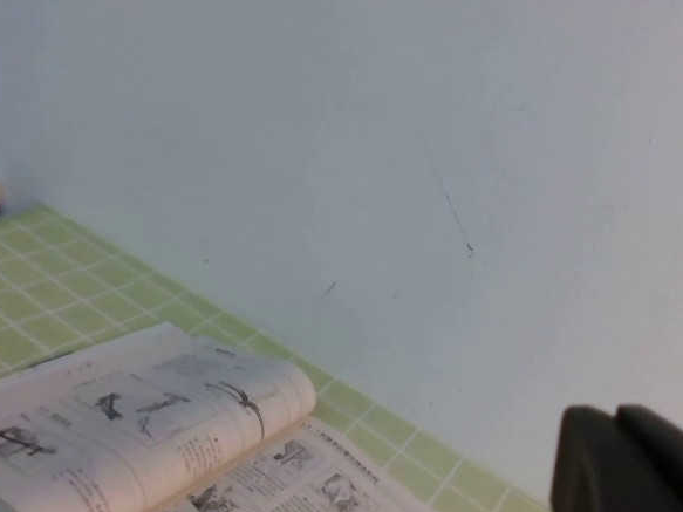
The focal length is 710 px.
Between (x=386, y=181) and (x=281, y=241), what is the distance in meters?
0.134

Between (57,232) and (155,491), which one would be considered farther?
(57,232)

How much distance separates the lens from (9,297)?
66.6 centimetres

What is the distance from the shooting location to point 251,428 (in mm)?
562

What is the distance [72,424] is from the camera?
0.530 m

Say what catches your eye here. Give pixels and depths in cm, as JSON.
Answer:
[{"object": "pale wall", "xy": [367, 123], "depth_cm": 61.0}]

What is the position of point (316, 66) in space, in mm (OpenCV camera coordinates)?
(-21, -163, 616)

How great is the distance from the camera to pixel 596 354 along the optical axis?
0.581 metres

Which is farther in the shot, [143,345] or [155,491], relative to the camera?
[143,345]

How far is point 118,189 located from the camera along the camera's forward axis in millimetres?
779

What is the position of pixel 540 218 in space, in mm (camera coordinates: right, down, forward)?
(156, -29, 565)

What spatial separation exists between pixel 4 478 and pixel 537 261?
1.377 feet

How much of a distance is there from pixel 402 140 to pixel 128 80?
30.4cm

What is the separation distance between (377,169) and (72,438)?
325 millimetres

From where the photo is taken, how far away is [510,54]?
0.535 m

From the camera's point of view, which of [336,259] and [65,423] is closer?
[65,423]

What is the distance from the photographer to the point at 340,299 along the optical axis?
68.3cm

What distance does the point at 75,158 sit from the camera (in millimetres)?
795
